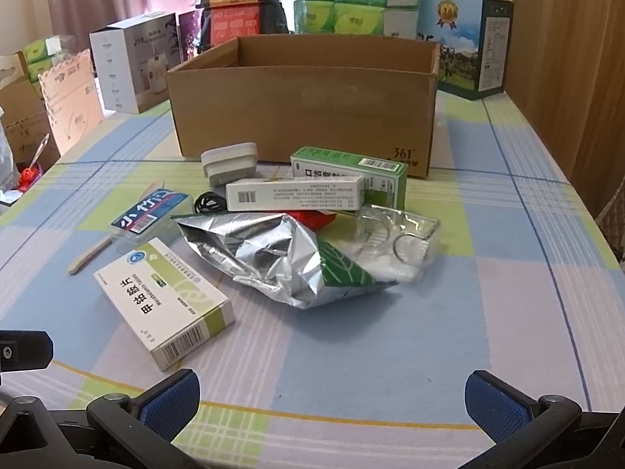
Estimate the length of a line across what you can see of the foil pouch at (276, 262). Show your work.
Physical size ≈ 6.0 cm
Endpoints: (259, 290), (301, 224)
Size in pixels = sqrt((301 - 259)^2 + (290 - 224)^2) = 78 px
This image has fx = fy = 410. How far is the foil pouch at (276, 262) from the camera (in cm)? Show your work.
Depth = focal length * physical size / size in pixels = 410 * 6.0 / 78 = 31.5 cm
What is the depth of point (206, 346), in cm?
28.8
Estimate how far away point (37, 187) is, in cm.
50.3
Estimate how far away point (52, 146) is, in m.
1.078
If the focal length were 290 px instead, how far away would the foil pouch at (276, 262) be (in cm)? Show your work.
Depth = focal length * physical size / size in pixels = 290 * 6.0 / 78 = 22.3 cm
